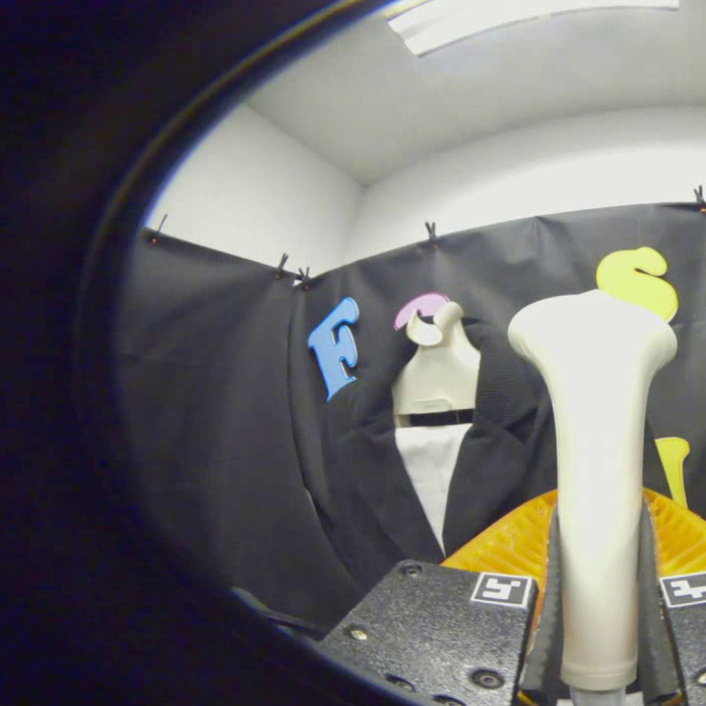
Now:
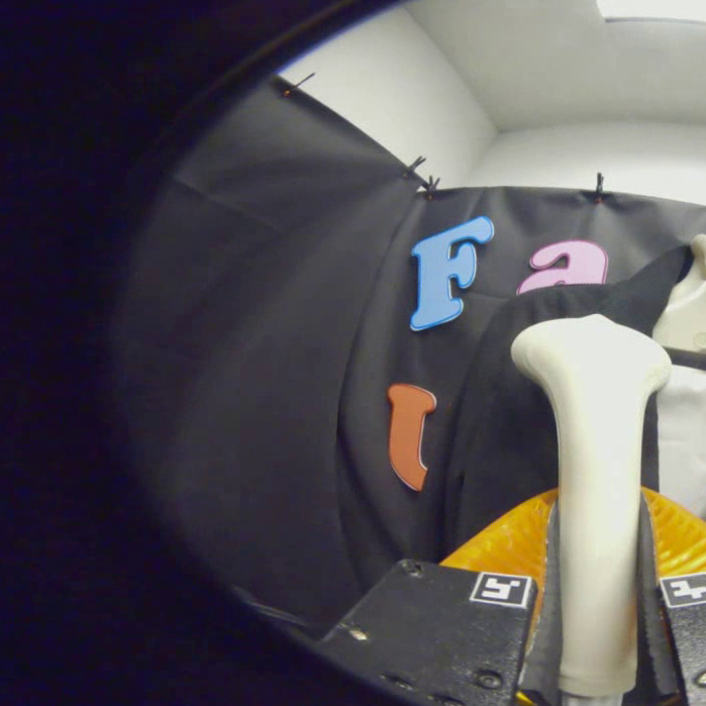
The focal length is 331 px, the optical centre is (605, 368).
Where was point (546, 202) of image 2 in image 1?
[393, 265]
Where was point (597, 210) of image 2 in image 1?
[435, 258]
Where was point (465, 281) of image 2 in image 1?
[351, 360]
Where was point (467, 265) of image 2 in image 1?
[348, 345]
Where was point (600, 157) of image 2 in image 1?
[442, 191]
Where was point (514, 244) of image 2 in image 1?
[378, 314]
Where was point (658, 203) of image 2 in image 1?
[484, 232]
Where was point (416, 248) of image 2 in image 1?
[310, 341]
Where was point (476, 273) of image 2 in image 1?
[357, 350]
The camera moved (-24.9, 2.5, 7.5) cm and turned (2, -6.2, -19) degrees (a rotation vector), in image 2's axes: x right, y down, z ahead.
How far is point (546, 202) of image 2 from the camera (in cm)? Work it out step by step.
Same point in image 1: (393, 265)
Lens distortion: too large to triangulate
Estimated depth ≈ 82.4 cm
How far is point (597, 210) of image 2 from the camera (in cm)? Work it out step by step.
Same point in image 1: (435, 258)
Lens distortion: too large to triangulate
Estimated depth ≈ 81.7 cm
